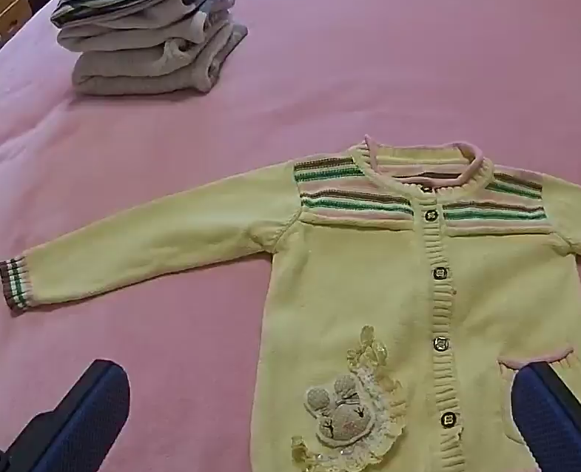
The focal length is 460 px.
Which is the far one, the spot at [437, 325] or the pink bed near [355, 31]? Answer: pink bed near [355, 31]
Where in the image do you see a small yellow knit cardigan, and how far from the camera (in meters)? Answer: [392, 297], 0.39 m
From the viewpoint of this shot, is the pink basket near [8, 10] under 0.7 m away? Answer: no pink basket in view
